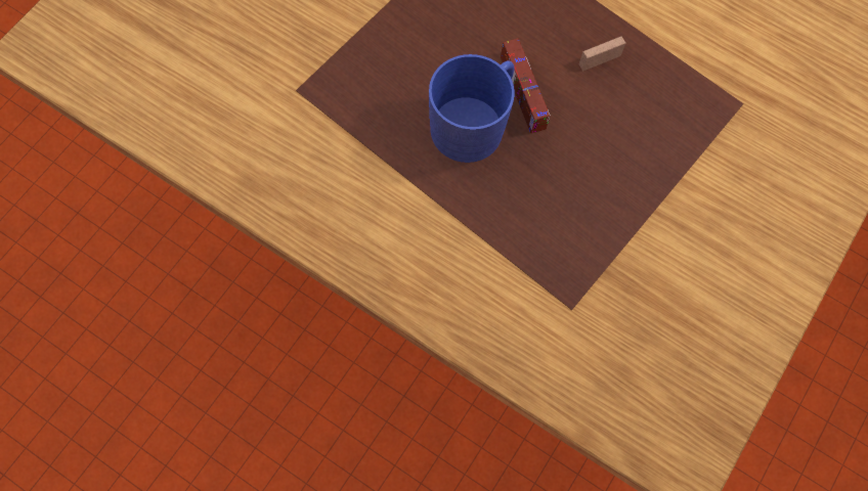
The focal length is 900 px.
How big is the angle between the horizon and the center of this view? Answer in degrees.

69°

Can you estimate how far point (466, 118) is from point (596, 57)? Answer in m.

0.18 m

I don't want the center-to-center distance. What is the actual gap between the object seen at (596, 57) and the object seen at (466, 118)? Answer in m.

0.10 m

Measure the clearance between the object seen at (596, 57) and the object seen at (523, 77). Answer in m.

0.07 m

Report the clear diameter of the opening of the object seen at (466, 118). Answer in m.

0.09 m

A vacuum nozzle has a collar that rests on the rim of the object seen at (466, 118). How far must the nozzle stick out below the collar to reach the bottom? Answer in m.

0.09 m

